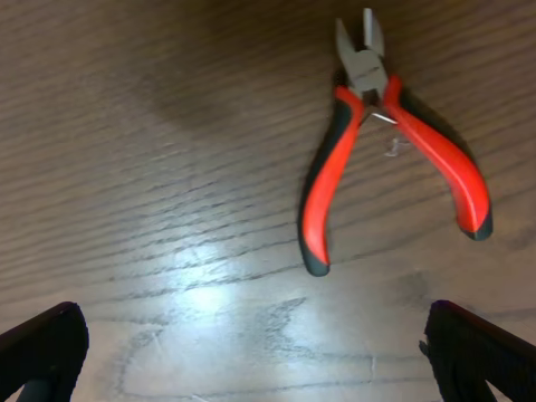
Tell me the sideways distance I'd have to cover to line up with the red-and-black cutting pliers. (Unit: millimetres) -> Right by 46 mm
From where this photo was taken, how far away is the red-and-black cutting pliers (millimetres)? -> 138 mm
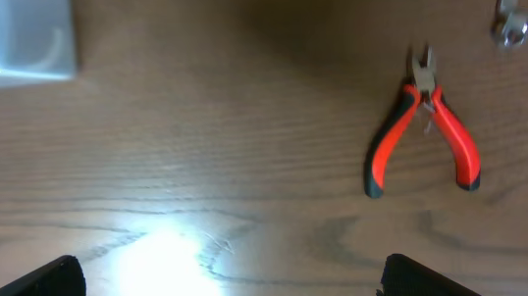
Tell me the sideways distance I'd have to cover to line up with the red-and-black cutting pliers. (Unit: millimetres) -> Right by 135 mm
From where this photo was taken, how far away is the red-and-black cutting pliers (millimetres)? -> 219 mm
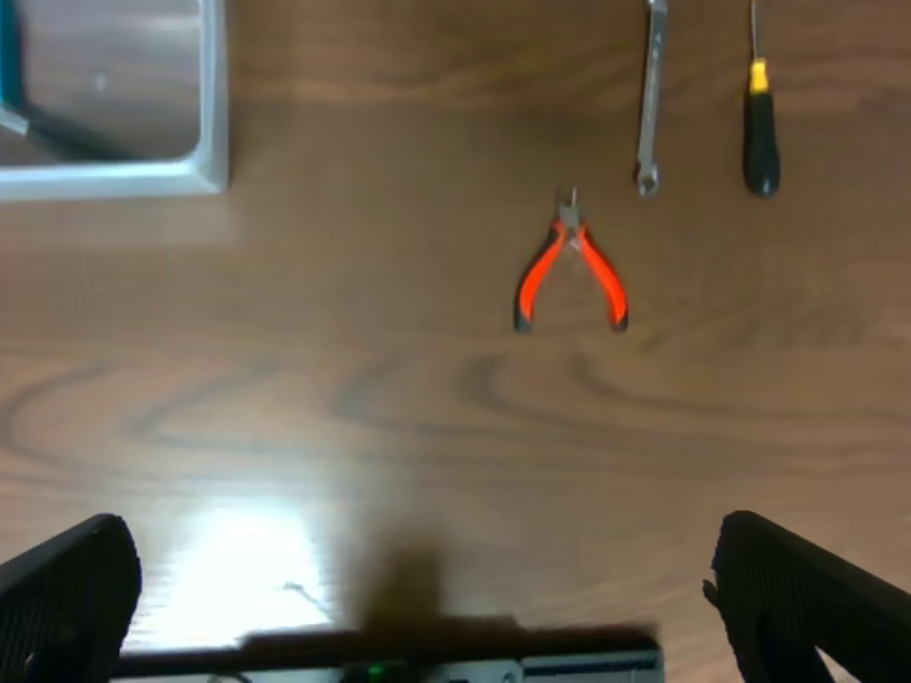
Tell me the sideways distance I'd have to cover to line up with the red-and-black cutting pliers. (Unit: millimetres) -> Right by 109 mm
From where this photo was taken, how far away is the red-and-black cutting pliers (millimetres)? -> 442 mm
